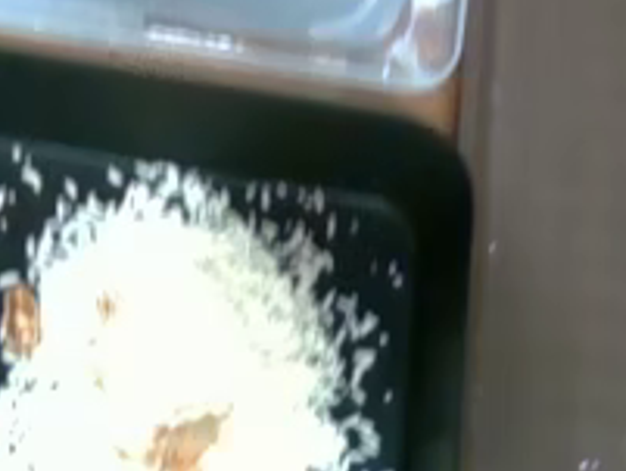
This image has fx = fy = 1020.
If I'm looking through this camera, how far away is the point at x=76, y=269 in centimetres? Format: JSON

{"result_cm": 32.2}

Tell me the distance from the viewpoint to the point at x=26, y=319. Give it in centimetres. Format: JSON

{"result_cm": 31.4}

What's the distance to the point at x=101, y=332 from the camera position in centimetres? Format: JSON

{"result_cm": 31.4}

